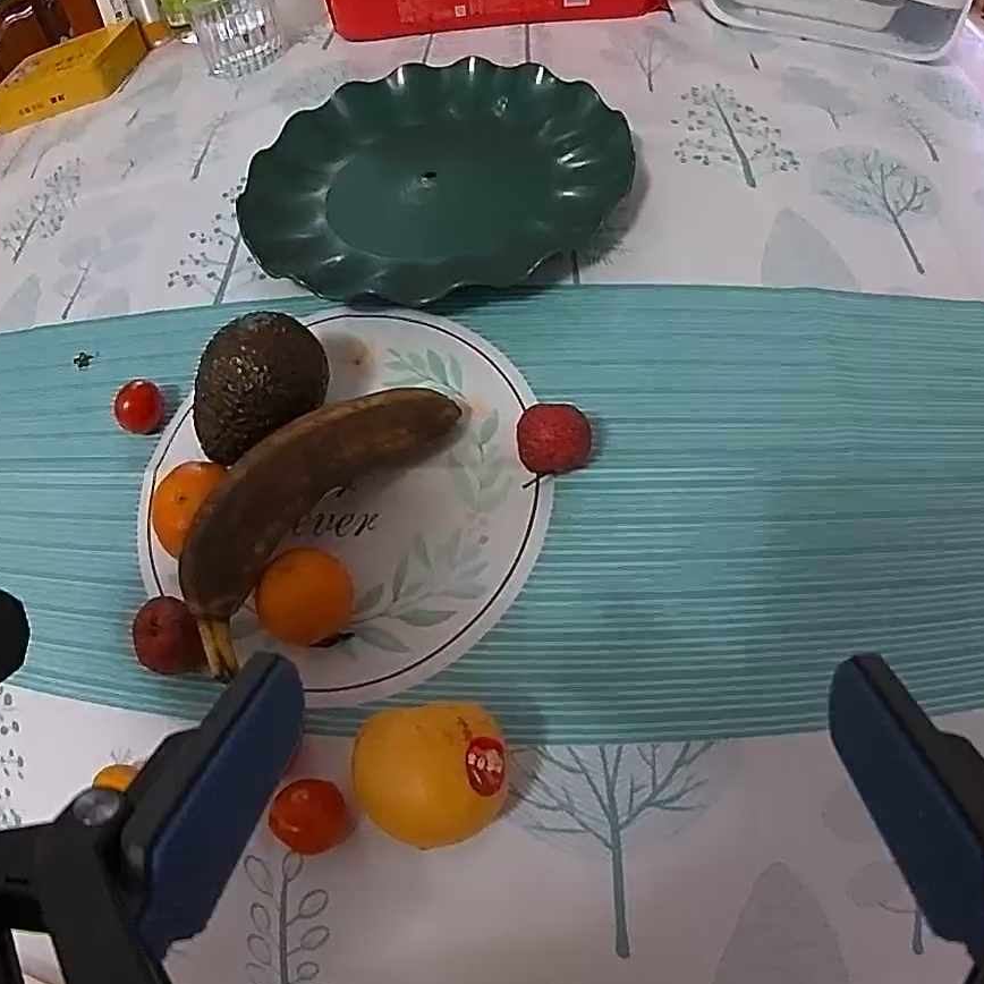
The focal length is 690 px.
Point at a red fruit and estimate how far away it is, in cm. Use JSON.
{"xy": [553, 434], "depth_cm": 28.2}
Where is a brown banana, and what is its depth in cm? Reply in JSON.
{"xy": [327, 449], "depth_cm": 26.4}
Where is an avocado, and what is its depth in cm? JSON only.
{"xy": [264, 367], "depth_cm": 27.5}
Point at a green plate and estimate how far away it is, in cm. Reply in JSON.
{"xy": [422, 184], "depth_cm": 39.4}
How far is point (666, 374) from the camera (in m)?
0.330
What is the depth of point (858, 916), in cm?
20.9
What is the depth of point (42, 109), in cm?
50.3
